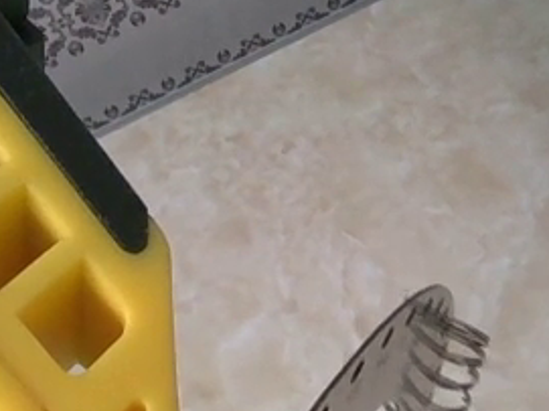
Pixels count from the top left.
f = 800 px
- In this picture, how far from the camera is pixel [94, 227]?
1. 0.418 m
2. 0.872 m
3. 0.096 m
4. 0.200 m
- 3.
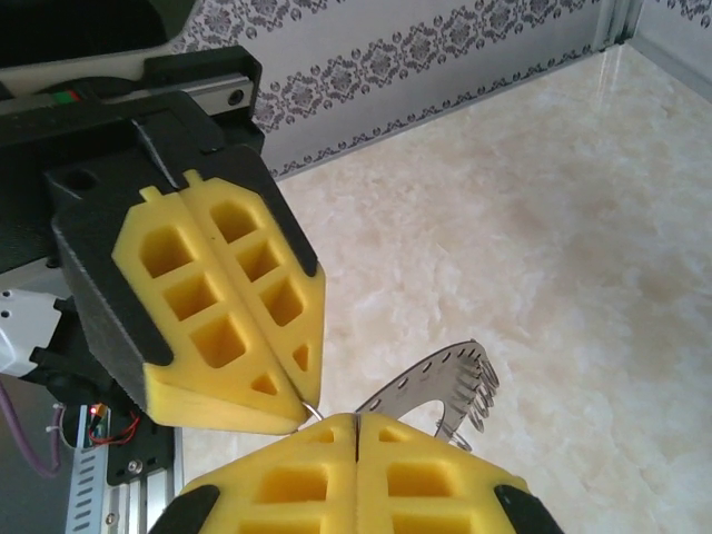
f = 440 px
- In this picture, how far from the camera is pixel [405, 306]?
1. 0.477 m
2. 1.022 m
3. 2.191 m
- 1.
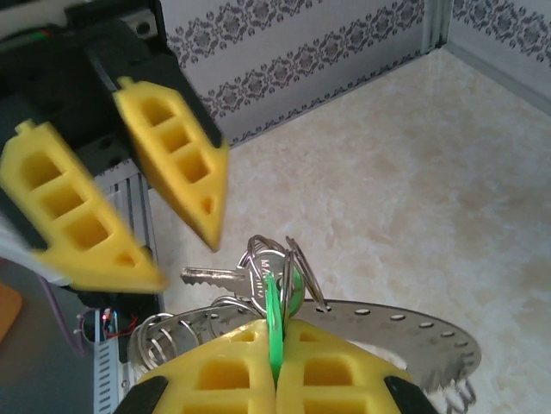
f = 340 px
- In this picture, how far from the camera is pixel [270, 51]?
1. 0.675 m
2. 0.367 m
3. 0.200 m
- 1.
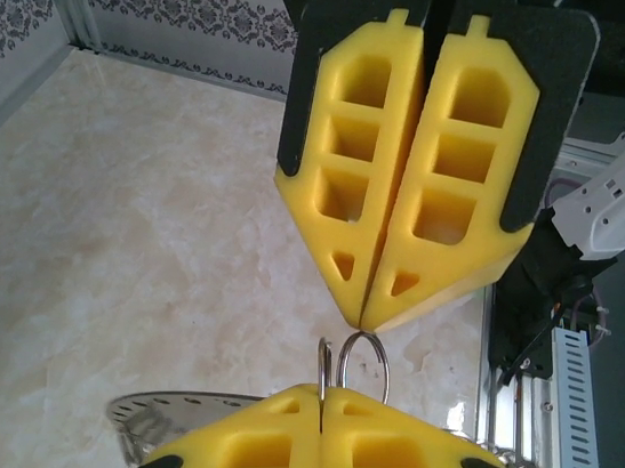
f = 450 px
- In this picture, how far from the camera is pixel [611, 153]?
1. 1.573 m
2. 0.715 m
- 2.
